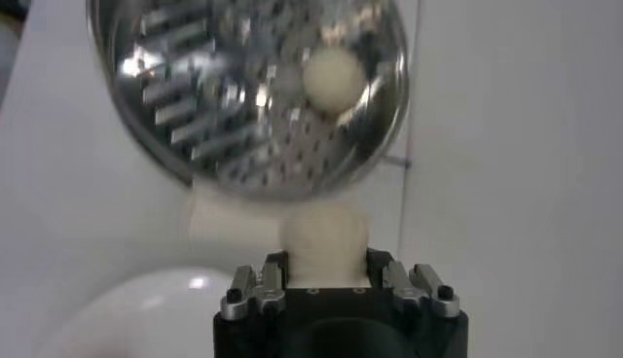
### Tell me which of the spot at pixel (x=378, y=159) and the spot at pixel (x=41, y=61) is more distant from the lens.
spot at pixel (x=41, y=61)

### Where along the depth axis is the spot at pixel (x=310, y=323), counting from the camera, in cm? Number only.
14.1

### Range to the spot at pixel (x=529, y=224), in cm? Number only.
38.9

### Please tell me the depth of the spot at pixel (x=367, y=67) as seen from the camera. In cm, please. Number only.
36.8

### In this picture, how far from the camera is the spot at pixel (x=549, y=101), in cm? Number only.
40.4

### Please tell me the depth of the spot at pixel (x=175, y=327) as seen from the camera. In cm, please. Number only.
42.2

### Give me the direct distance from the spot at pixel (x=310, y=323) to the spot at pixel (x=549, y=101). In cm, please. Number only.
43.3

